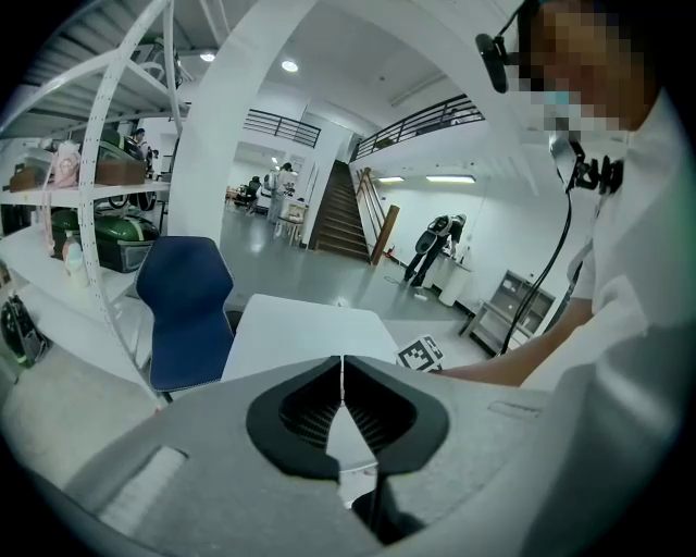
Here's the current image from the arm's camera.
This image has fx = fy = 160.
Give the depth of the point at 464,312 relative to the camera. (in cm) 260
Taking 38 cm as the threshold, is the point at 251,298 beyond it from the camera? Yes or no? Yes
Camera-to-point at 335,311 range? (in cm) 78
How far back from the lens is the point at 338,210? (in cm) 389
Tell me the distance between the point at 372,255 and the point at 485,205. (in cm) 250
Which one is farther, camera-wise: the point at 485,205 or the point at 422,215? point at 422,215
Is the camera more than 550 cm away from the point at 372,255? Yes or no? No
